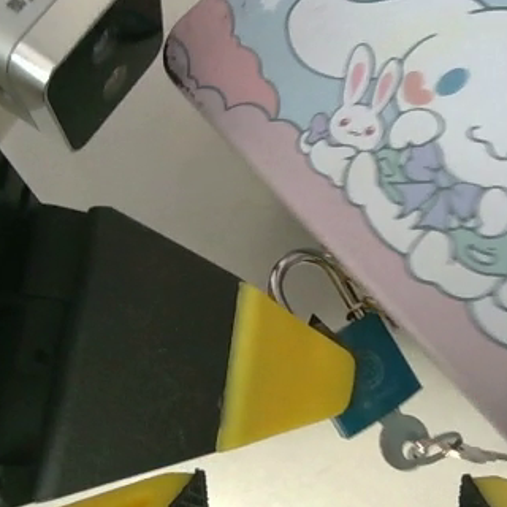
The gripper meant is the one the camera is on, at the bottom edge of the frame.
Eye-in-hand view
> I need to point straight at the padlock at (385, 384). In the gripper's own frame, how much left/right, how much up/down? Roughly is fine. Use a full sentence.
The alignment correction needed for the padlock at (385, 384) in the end effector's frame is 0.01 metres right and 0.02 metres down.
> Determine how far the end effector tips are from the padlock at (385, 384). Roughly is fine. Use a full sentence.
The padlock at (385, 384) is located 0.06 metres from the end effector's fingertips.
